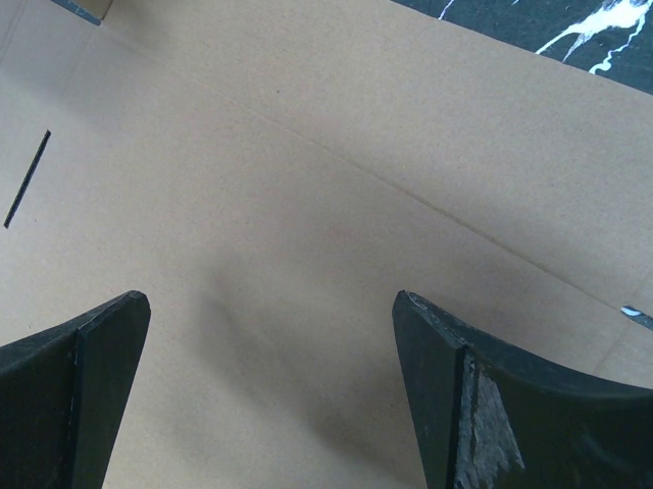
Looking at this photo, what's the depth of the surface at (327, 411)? 16.2 cm
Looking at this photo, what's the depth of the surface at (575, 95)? 14.6 cm
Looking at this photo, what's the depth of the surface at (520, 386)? 7.3 cm
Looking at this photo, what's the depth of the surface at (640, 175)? 13.8 cm
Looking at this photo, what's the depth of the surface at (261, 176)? 17.9 cm
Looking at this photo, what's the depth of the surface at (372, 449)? 15.6 cm
